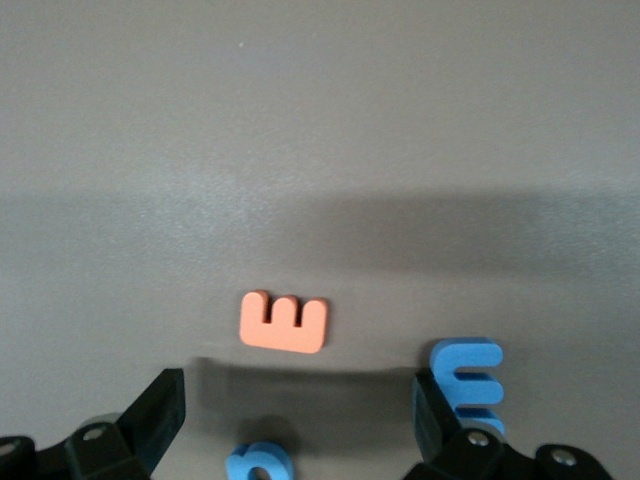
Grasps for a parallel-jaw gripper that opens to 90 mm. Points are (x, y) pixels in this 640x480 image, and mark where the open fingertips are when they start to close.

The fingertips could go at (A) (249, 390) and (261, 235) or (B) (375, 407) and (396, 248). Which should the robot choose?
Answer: A

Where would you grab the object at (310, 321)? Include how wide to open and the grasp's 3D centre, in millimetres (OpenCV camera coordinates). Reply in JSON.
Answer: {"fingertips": [[279, 372], [292, 264]], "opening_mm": 43, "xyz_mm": [-15, 29, 151]}

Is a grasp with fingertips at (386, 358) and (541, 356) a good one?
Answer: Yes

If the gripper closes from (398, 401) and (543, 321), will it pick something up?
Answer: Yes

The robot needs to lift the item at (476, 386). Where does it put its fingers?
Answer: [[417, 394], [523, 328]]

